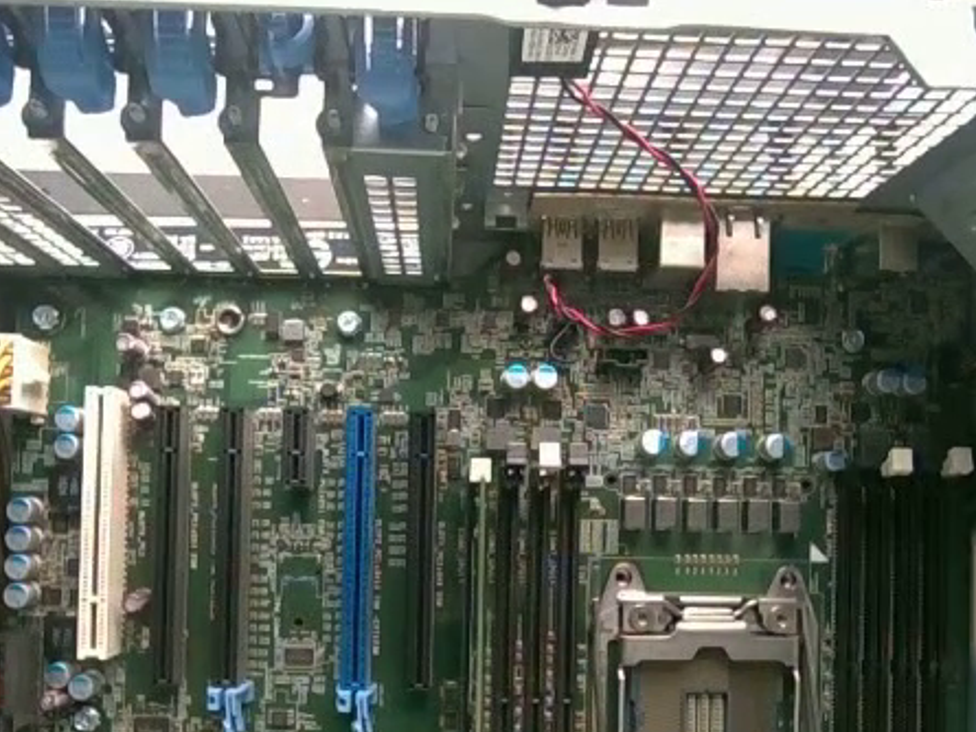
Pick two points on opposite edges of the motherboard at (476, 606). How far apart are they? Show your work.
Actual size ~ 31.9 cm
Endpoints: (19, 618), (959, 594)
Apparent size = sqrt((959 - 19)**2 + (618 - 594)**2) = 940 px
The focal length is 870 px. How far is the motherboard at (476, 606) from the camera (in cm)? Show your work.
Depth = focal length * actual size / apparent size = 870 * 31.9 / 940 = 29.5 cm
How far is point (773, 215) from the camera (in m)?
0.269
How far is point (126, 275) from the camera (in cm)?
28.8
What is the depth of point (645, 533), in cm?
29.2
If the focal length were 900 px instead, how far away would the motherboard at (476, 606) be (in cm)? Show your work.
Depth = focal length * actual size / apparent size = 900 * 31.9 / 940 = 30.5 cm
